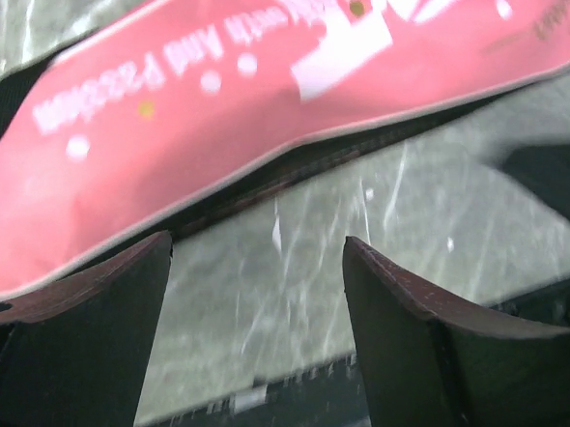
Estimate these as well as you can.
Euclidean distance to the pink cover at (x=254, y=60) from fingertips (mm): 118
